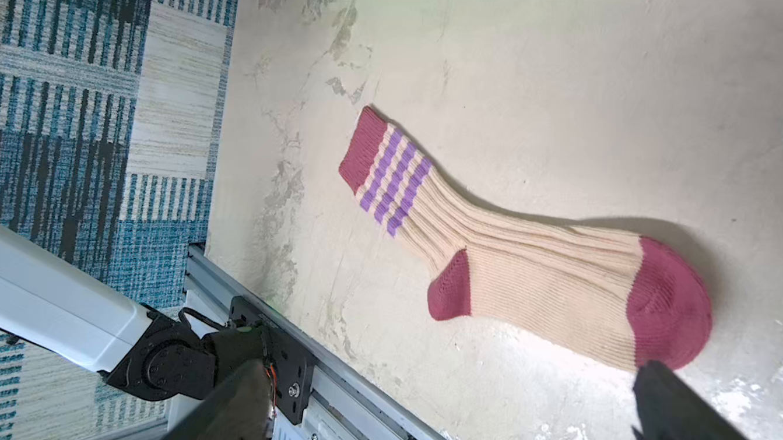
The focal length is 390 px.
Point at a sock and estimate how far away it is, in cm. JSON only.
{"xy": [599, 289], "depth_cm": 23.3}
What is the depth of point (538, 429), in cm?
25.3
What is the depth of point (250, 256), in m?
0.535
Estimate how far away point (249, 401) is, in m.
0.088
